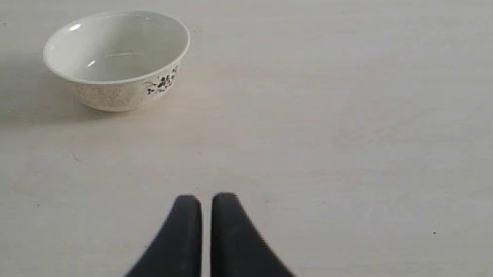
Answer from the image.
[request] Planning a pinch grasp on the white bowl @ (119, 59): how wide is it? Reply in plain English.
[reply] Maybe 110mm.
